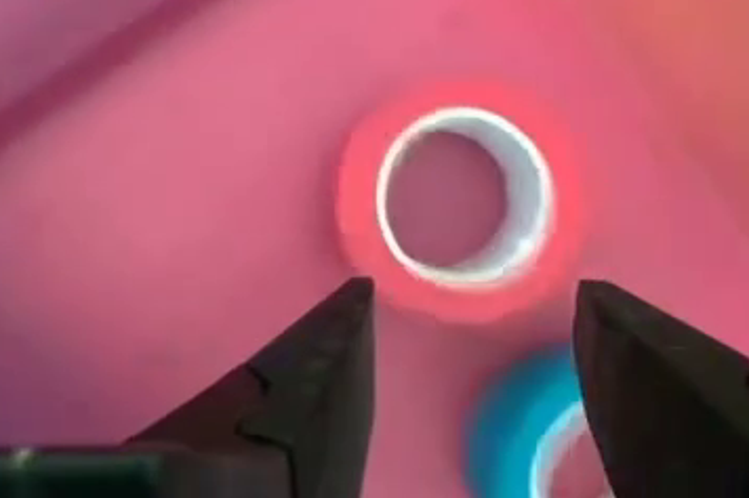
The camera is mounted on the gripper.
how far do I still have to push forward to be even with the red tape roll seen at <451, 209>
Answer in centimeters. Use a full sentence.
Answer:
The forward distance from the fingertips along the approach axis to the red tape roll seen at <451, 209> is 7.2 cm.
